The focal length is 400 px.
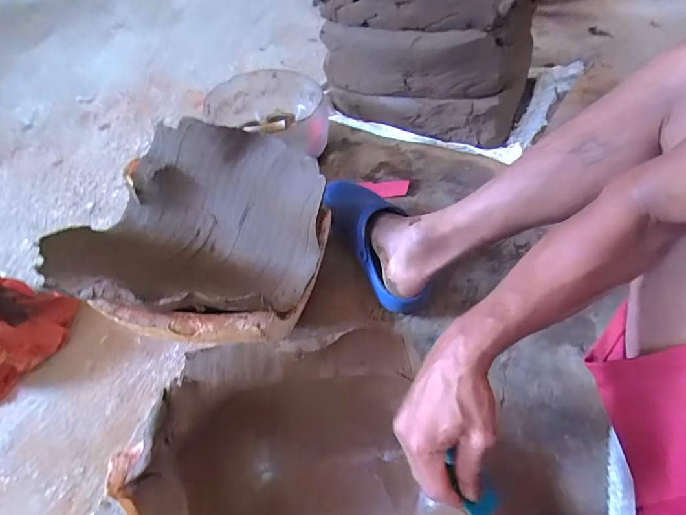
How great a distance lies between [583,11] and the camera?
1.210 m

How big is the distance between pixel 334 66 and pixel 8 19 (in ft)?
3.908

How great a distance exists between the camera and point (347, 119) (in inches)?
36.29

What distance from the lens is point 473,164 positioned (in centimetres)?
82.5

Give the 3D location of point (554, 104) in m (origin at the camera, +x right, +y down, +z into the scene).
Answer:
(0.495, -0.359, 0.931)

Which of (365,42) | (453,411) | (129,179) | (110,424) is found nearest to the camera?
(453,411)

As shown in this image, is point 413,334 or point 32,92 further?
point 32,92

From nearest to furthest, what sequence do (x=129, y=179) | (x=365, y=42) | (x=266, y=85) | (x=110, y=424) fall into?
(x=110, y=424)
(x=129, y=179)
(x=365, y=42)
(x=266, y=85)

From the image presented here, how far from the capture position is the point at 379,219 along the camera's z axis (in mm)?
616

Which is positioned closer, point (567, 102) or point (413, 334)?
point (413, 334)

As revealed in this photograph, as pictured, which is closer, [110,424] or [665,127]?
[665,127]

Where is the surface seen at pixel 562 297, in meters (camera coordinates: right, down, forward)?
(0.198, 0.037, 0.359)

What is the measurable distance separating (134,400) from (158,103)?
0.805 metres

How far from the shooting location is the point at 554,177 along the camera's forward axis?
48.8 centimetres

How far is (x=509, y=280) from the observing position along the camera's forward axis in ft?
1.237

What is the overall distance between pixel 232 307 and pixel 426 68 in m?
0.582

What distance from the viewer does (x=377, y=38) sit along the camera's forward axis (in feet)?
2.461

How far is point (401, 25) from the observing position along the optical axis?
714mm

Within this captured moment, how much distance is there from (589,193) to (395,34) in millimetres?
466

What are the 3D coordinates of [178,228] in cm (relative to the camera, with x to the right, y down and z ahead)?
(-26.6, -4.7, 64.4)

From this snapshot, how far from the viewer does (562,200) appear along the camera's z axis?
1.608 ft

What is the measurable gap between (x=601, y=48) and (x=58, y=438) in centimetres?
145.9

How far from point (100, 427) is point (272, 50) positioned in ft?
3.453
